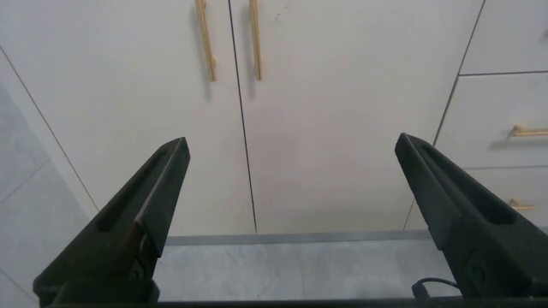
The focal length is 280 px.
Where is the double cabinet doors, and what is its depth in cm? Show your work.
Pixel: (344, 102)
Edges: (43, 117), (441, 117)
Span in pixels = 441 - 43 = 398 px
True span ≈ 78.5 cm
Depth = focal length · true span / span in pixels = 280 · 78.5 / 398 = 55.2 cm
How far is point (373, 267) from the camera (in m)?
0.778
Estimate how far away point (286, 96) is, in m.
0.523
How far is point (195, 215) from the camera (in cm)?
70.8
